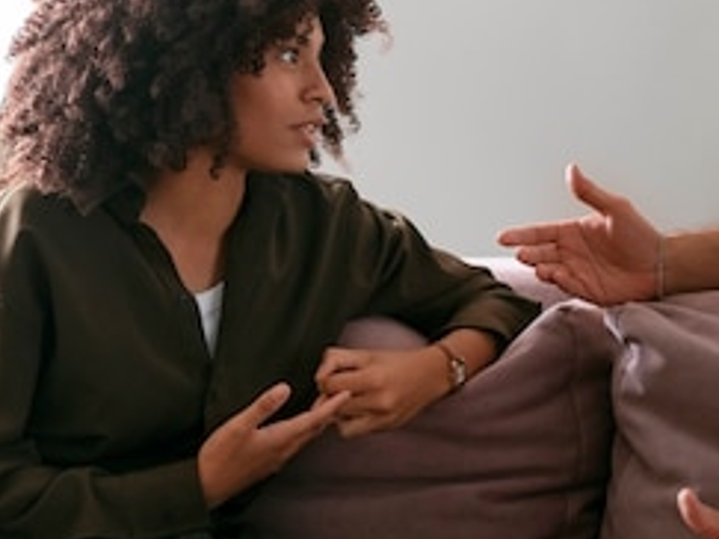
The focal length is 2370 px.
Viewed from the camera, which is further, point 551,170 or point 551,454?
point 551,170

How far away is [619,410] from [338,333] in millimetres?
328

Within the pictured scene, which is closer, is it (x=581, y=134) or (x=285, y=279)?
(x=285, y=279)

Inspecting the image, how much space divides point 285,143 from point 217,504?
40cm

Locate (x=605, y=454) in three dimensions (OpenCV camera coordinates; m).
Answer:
(0.28, 0.21, 2.71)

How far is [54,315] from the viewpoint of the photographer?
2.53m

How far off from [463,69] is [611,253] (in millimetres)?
759

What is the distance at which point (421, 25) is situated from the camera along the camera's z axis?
3430 mm

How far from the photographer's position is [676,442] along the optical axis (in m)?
2.60

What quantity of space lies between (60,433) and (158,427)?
103 mm

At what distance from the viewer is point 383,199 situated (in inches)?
136

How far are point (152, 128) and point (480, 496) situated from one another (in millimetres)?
541

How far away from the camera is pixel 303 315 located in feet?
8.62

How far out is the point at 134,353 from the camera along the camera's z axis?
2.52 m

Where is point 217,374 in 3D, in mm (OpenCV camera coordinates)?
(-153, 113, 2565)

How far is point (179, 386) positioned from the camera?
8.34 ft

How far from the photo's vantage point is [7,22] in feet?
11.9

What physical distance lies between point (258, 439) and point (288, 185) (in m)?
0.34

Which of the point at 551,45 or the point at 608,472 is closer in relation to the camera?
the point at 608,472

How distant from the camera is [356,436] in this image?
2.62 m

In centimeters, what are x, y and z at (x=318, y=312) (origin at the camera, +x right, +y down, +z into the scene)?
(-5, 5, 264)
